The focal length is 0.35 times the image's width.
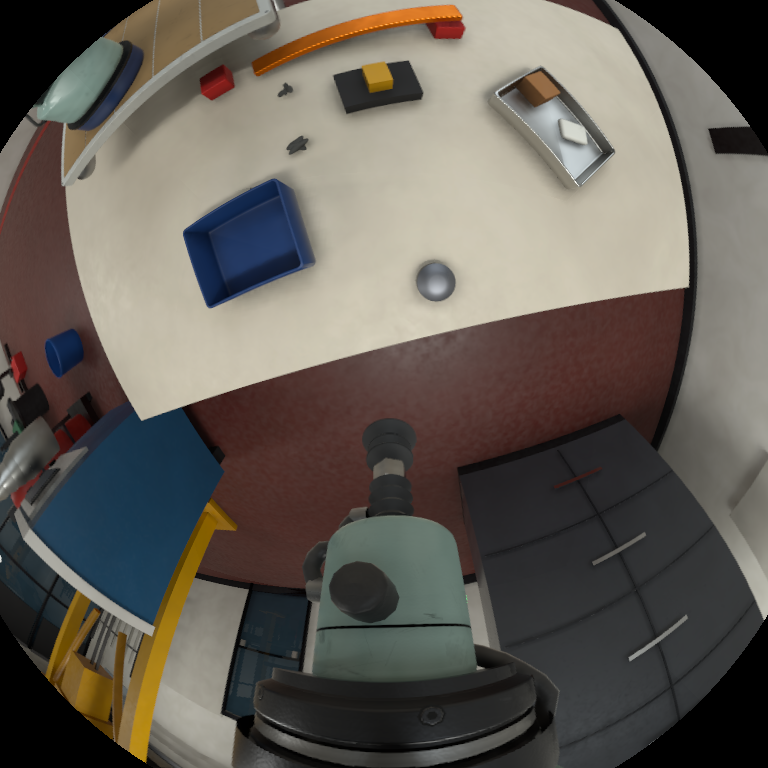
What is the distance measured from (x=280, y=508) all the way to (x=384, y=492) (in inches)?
89.78

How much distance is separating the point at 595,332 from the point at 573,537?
45.81 inches

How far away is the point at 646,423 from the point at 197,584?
21.862 ft

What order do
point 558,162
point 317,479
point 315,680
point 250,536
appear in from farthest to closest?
point 250,536 > point 317,479 > point 558,162 > point 315,680

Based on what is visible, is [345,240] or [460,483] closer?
[345,240]

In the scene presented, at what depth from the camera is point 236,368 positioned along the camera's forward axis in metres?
0.544

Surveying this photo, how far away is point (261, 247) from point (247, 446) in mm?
1553

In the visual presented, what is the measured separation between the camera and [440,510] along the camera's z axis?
1.940 m

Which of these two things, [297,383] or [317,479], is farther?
[317,479]

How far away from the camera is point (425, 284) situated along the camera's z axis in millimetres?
443

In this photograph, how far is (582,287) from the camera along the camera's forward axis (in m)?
0.451

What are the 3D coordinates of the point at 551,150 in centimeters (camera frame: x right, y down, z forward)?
(30.2, -42.1, 28.8)

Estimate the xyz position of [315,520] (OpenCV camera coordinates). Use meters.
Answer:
(-0.574, 1.144, 2.018)

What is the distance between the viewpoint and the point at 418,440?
1.591m

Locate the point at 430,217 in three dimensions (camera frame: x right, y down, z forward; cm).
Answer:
(8.2, -29.2, 40.7)

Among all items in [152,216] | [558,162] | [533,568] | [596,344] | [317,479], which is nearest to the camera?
[558,162]

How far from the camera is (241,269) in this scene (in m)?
0.439

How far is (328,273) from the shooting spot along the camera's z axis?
45.6 cm

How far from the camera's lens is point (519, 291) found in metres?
0.466

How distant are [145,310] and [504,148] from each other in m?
0.863

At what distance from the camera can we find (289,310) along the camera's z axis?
48.7cm

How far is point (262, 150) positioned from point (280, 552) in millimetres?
3170

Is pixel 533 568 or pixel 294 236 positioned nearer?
pixel 294 236
